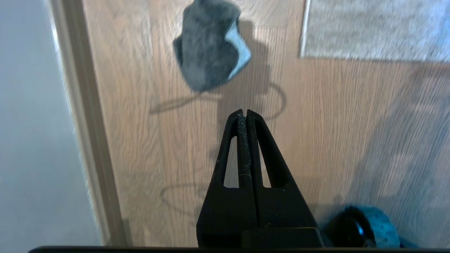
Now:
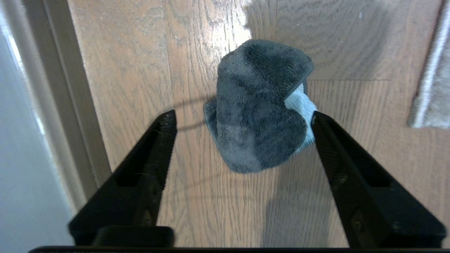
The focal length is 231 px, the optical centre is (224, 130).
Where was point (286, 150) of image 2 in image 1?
[226, 71]
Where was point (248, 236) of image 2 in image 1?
[204, 147]
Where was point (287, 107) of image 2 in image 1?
[227, 40]
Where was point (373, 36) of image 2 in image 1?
out of view
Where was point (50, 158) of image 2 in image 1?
[62, 68]
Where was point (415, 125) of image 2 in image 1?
[301, 55]
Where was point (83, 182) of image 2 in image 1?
[82, 95]
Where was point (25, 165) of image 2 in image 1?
[48, 66]
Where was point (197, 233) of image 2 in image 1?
[166, 148]
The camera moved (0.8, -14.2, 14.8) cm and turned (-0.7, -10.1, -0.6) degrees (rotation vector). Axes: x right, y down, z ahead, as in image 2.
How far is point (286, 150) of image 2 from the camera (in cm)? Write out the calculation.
In image 1: (226, 71)
Lens distortion: small
Without the rotation = (226, 71) rotated by (0.7, 10.1, 0.6) degrees = (268, 67)
Shift in y = 67 - 150 = -83 px
Pixels from centre = 67 - 130 = -63 px
Depth = (focal length · move down - pixels from centre · move ahead) / shift = (231 · (-14.2) - (-63) · 14.8) / (-83) = (-3280.2 - (-932.4)) / (-83) = -2347.8 / (-83) = 28.3 cm
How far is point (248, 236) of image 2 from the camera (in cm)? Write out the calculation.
In image 1: (204, 147)
Lens distortion: small
Without the rotation = (204, 147) rotated by (0.7, 10.1, 0.6) degrees = (245, 144)
Shift in y = 144 - 236 = -92 px
Pixels from centre = 144 - 130 = 14 px
Depth = (focal length · move down - pixels from centre · move ahead) / shift = (231 · (-14.2) - 14 · 14.8) / (-92) = (-3280.2 - 207.2) / (-92) = -3487.4 / (-92) = 37.9 cm
